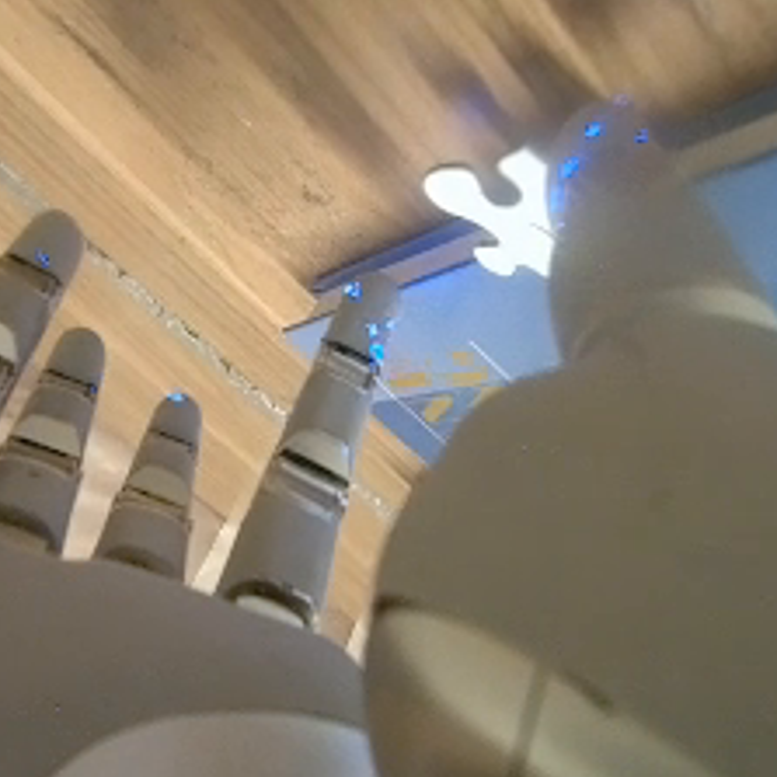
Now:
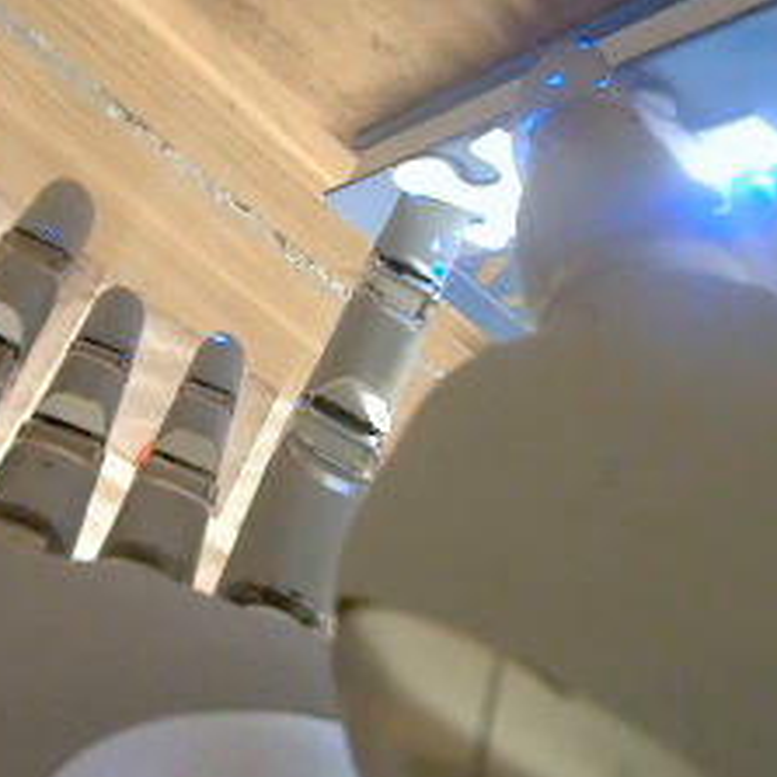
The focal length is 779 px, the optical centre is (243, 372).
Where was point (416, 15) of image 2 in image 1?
[339, 173]
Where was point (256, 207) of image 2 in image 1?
[203, 333]
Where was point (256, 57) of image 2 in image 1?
[204, 200]
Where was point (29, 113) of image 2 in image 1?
out of view
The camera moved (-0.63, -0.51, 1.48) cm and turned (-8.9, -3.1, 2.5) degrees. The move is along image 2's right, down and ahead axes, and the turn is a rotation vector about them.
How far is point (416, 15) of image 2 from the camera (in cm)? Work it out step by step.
In image 1: (339, 173)
Lens distortion: small, but non-square pixels can throw off triangulation
Depth ≈ 18.1 cm
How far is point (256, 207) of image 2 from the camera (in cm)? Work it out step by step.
In image 1: (203, 333)
Lens distortion: small, but non-square pixels can throw off triangulation
Depth ≈ 33.1 cm
